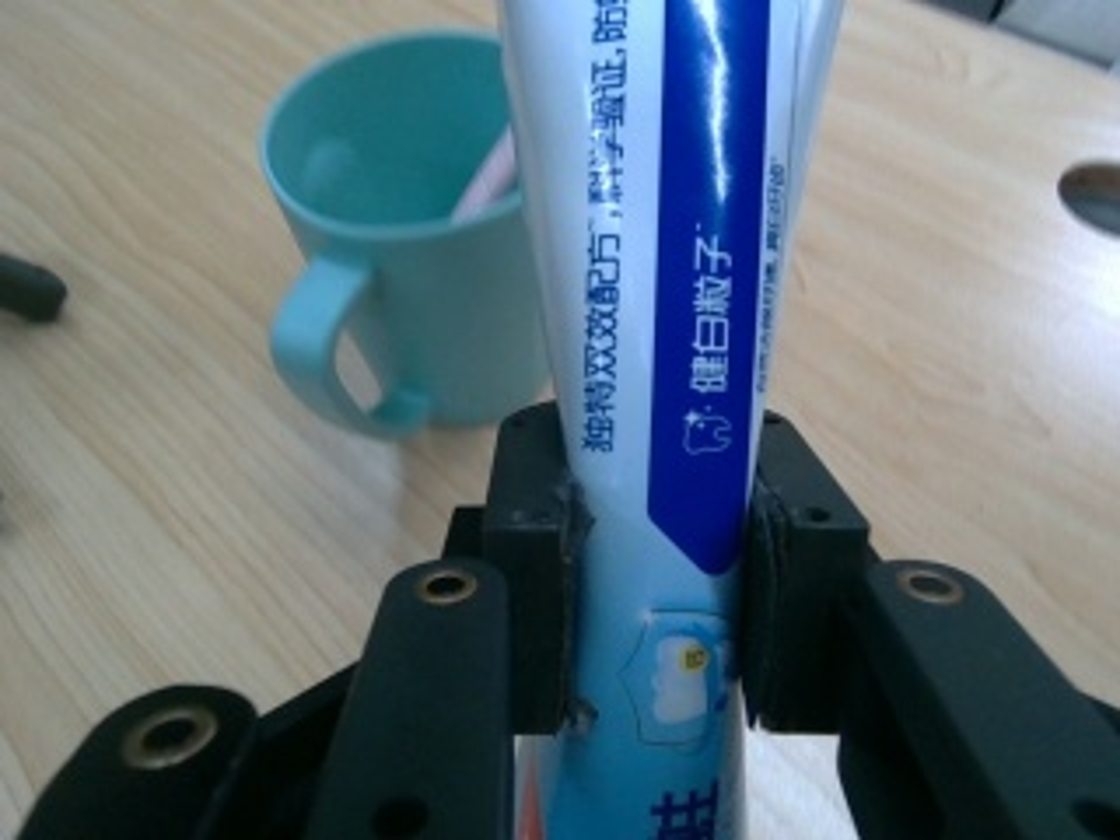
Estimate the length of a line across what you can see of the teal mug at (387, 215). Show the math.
True span ≈ 11.4 cm
Opposite edges: (360, 47), (422, 423)
Apparent span = √((422 - 360)² + (423 - 47)²) = 381 px
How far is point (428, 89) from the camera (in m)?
0.24
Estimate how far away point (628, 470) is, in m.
0.08
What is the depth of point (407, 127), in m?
0.24
